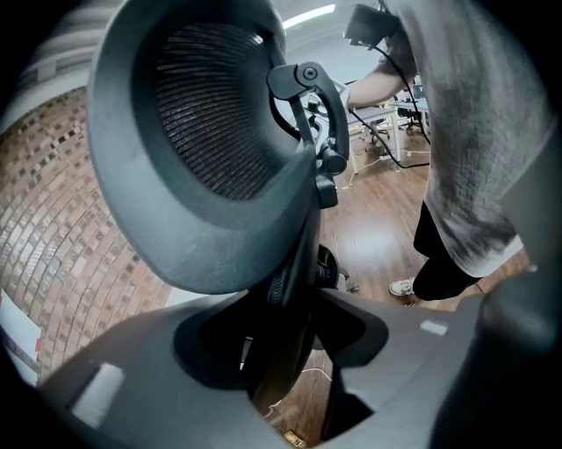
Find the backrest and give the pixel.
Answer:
[203,148]

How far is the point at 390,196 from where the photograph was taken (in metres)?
1.139

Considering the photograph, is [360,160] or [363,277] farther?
[360,160]

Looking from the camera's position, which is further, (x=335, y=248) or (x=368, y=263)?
(x=335, y=248)

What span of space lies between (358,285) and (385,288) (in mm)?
185

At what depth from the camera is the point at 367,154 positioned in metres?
1.854

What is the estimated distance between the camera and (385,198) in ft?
3.815

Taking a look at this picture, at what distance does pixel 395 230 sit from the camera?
91.0cm

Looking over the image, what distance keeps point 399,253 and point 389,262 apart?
11.2 cm

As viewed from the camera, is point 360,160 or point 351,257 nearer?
point 351,257

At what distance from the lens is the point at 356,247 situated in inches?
40.02

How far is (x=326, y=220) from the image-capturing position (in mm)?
1391

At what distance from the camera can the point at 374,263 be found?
85.5cm

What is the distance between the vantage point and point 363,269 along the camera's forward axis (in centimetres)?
87.2

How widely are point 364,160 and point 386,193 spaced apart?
3.078 feet

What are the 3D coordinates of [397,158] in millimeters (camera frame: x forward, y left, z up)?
(1383, -1638, 918)

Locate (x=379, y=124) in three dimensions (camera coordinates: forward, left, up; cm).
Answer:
(189.4, -198.5, 199.3)

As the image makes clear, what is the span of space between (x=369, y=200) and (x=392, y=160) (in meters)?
0.938
